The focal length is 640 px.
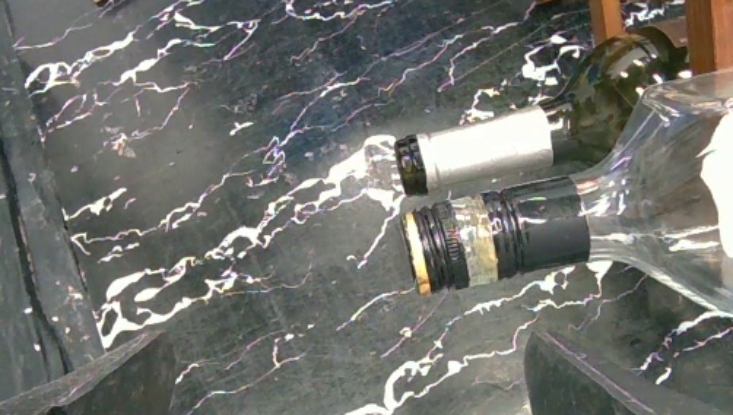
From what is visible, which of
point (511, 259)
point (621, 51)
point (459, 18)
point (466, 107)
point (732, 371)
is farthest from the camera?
point (459, 18)

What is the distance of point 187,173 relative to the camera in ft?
1.378

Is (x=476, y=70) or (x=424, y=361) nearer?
(x=424, y=361)

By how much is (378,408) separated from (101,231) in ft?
0.711

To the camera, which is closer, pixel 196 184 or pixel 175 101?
pixel 196 184

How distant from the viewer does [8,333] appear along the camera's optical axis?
386 mm

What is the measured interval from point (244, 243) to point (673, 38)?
25.2 cm

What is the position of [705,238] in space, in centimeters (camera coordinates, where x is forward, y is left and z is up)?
(18.1, -9.7, -0.9)

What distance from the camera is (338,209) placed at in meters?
0.389

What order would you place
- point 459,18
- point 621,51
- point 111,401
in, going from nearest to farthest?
point 111,401
point 621,51
point 459,18

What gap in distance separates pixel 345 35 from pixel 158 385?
0.360 meters

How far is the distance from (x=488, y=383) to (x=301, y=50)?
0.865 feet

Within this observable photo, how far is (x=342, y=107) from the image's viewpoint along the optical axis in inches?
16.76

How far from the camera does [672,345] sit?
0.320m

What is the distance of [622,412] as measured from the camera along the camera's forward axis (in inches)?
3.72

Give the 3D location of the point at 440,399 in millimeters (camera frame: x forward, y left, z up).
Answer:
(325, -38, -101)

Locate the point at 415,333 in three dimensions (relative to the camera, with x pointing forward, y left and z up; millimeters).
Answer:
(344, -27, -70)

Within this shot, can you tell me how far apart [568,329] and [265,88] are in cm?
25.5

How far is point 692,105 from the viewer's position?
18.5cm

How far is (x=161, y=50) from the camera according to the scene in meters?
0.478

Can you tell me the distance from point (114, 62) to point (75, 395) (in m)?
0.431

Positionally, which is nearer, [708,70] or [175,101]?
[708,70]

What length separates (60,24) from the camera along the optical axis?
20.08 inches
